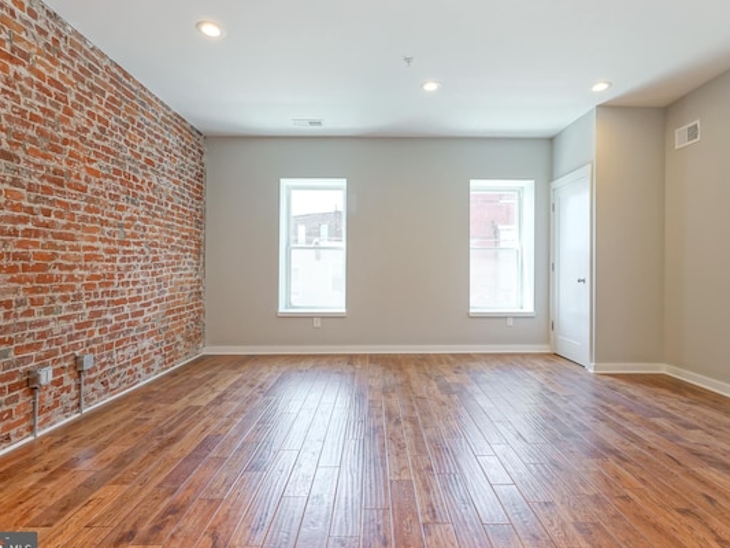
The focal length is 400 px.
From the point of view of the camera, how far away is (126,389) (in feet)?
11.4

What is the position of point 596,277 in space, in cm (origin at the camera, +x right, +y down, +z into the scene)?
(237, 3, 401)

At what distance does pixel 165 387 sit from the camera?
3623mm

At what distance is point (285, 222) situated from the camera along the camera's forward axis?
5.18m

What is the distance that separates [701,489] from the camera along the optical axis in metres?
1.83

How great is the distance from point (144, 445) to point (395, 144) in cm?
403

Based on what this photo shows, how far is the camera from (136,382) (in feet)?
11.8

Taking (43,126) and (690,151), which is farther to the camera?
(690,151)

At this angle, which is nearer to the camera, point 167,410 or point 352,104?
point 167,410

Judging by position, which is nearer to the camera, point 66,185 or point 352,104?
point 66,185

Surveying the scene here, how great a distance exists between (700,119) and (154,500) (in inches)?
195

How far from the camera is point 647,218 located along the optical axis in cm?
397

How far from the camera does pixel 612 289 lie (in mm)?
3987

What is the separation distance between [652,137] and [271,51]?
375 cm

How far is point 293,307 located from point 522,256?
3039 millimetres

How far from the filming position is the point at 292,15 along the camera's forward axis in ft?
8.55

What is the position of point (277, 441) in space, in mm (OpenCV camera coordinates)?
(-521, 1008, 2449)

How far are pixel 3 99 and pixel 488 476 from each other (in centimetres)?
331

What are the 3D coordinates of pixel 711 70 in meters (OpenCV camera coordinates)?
(2.88, -1.69, 3.21)

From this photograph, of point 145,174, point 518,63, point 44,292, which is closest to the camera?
point 44,292

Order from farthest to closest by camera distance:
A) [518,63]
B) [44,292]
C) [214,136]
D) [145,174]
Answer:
[214,136] > [145,174] > [518,63] > [44,292]

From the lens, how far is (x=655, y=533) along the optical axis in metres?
1.53

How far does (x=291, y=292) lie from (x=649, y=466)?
4.07 m
